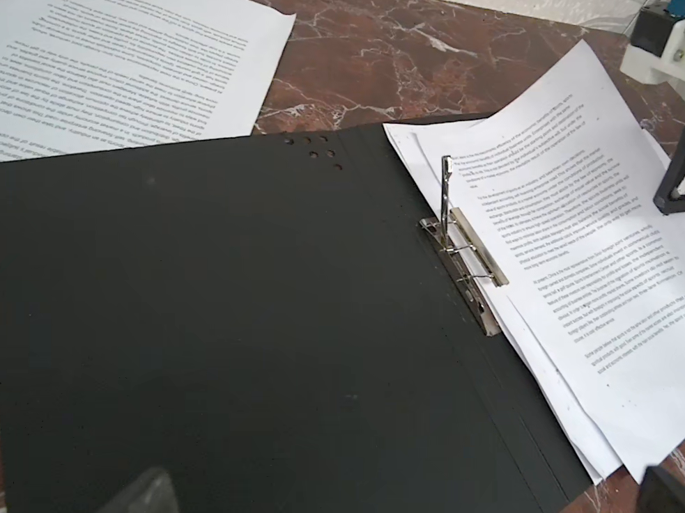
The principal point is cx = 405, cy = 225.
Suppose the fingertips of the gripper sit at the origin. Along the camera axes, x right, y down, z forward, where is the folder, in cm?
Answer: (-9.6, 0.6, 17.7)
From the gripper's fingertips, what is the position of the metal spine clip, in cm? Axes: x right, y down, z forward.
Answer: (4.8, -2.9, 27.0)
